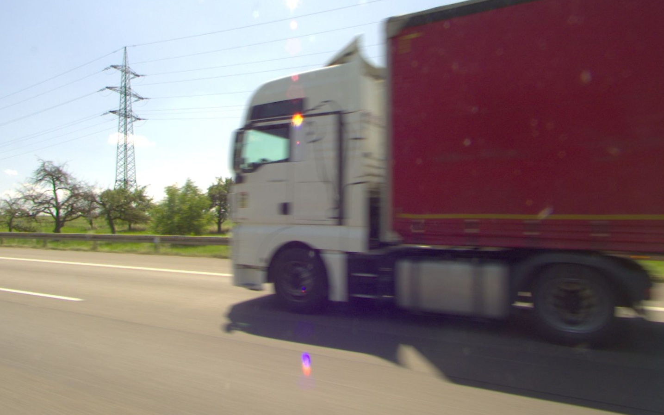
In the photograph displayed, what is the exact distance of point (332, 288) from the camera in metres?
6.65

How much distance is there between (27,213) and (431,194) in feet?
172

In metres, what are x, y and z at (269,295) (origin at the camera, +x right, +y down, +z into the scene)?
(-1.16, 1.58, 8.45)

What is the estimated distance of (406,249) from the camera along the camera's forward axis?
6.74 m

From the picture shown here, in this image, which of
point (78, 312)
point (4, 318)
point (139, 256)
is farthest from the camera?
point (139, 256)

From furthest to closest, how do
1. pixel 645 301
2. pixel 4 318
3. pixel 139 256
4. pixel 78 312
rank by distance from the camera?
pixel 139 256, pixel 78 312, pixel 4 318, pixel 645 301

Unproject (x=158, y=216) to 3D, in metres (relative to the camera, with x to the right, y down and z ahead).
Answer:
(-15.11, 0.79, 38.62)

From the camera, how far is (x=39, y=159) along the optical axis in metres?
47.5

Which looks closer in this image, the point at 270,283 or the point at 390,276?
the point at 390,276

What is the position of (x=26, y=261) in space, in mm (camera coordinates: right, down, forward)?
(-10044, 1713, 14192)

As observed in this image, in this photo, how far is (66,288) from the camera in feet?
28.9

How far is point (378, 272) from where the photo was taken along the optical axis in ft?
20.8

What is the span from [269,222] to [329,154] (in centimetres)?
157

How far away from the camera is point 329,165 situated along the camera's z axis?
672 cm

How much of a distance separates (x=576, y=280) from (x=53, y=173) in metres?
53.3

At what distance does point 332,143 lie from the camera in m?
6.70

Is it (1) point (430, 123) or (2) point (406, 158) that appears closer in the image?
(1) point (430, 123)

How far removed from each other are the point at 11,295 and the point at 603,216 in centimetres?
942

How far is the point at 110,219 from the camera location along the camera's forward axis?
4349cm

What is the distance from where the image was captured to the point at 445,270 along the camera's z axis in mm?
5922

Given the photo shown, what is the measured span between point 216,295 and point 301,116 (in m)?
3.61

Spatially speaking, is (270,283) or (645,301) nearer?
(645,301)

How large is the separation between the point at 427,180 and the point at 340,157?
1349mm
